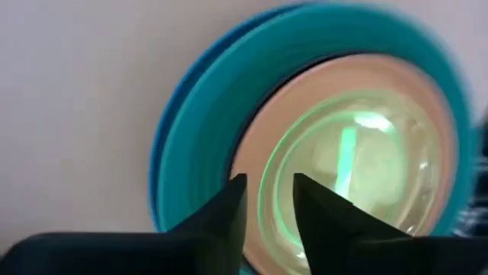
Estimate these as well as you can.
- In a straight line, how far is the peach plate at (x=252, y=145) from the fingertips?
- 0.061 metres
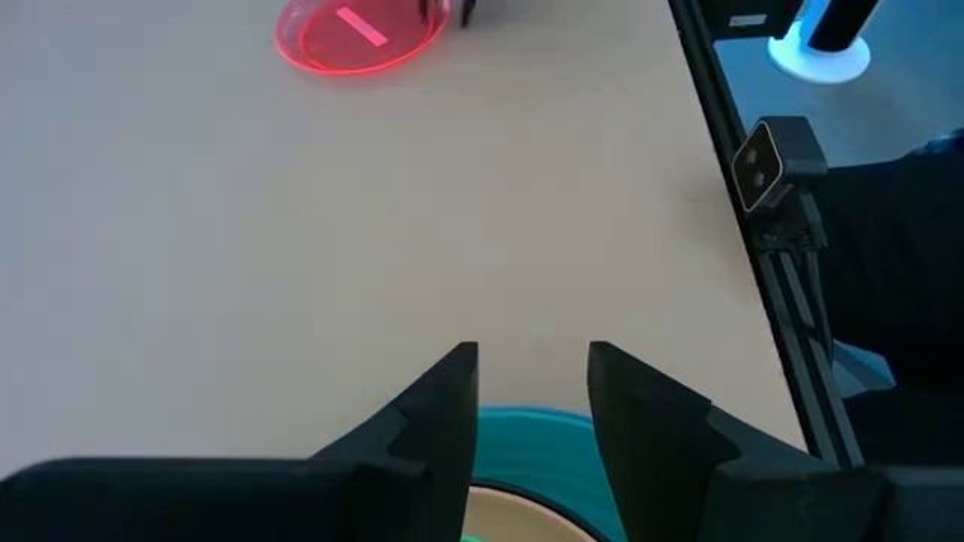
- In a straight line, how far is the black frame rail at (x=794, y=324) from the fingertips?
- 0.249 metres
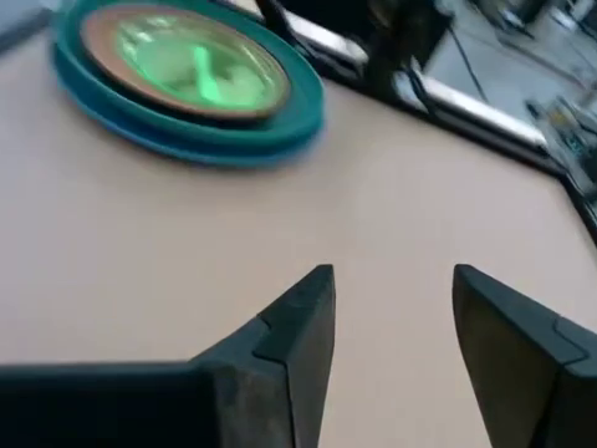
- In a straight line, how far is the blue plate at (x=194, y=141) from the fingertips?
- 0.287 metres
